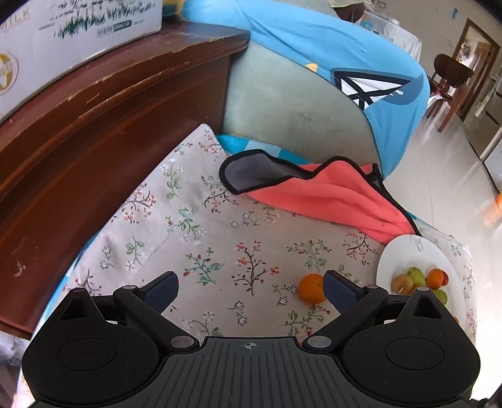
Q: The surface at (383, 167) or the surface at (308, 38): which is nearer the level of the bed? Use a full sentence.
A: Of the surface at (383, 167) and the surface at (308, 38), the surface at (383, 167) is lower.
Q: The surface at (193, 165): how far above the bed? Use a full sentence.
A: Relative to the bed, the height of the surface at (193, 165) is 1.0 inches.
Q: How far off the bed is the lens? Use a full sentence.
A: The camera is 9.0 inches above the bed.
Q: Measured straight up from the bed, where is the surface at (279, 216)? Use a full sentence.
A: Relative to the bed, the height of the surface at (279, 216) is 0.0 inches.
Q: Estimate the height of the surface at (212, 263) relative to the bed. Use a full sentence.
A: Relative to the bed, the height of the surface at (212, 263) is 0.0 inches.
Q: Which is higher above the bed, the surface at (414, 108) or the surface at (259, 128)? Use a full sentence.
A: The one that's higher is the surface at (414, 108).
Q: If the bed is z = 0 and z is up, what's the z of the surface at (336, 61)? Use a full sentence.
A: Relative to the bed, the height of the surface at (336, 61) is 6.9 inches.
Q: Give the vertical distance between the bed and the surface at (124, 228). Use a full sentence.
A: Measured up from the bed, the surface at (124, 228) is at 1.1 inches.
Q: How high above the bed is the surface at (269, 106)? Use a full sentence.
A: The surface at (269, 106) is 2.5 inches above the bed.
